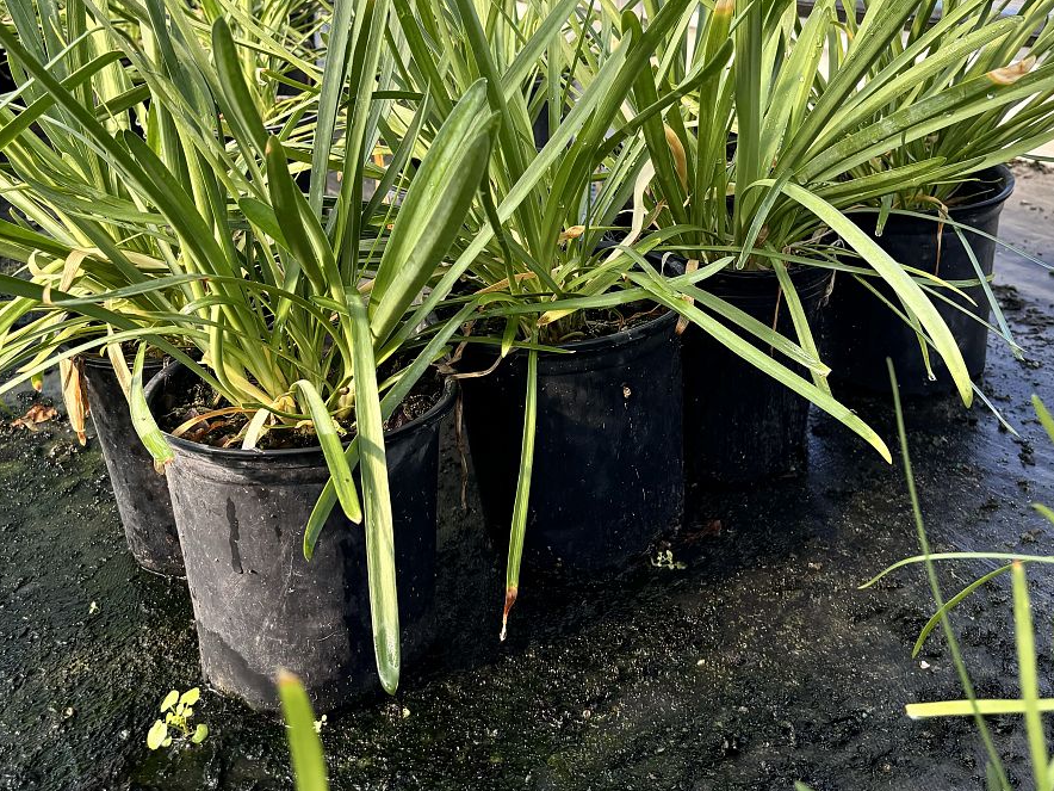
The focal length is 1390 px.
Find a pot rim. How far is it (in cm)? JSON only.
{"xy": [305, 451], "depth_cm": 80.3}
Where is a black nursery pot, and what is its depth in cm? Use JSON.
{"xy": [274, 567], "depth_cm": 82.5}
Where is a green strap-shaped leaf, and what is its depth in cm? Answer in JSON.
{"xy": [374, 493], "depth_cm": 73.0}
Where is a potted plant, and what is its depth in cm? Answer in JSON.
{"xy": [563, 232], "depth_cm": 92.7}
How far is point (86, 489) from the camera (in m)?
1.106
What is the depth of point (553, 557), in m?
0.943
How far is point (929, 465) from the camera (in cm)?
107.2
